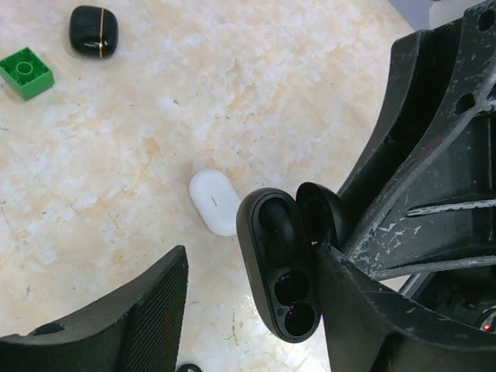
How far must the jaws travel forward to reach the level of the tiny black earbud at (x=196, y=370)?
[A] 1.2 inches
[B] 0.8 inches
B
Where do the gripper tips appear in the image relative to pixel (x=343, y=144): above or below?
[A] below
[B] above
A
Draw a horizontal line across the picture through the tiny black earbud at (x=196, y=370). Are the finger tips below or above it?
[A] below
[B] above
B
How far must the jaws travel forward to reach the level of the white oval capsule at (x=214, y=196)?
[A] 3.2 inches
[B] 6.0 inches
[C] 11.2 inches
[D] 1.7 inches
B
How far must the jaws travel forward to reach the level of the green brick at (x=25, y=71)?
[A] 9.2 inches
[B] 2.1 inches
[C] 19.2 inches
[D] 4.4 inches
A
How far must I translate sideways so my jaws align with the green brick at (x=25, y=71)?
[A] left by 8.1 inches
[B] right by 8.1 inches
A
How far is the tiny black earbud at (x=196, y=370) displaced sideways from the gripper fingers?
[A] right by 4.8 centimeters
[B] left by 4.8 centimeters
B
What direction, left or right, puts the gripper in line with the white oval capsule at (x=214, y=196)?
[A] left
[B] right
A
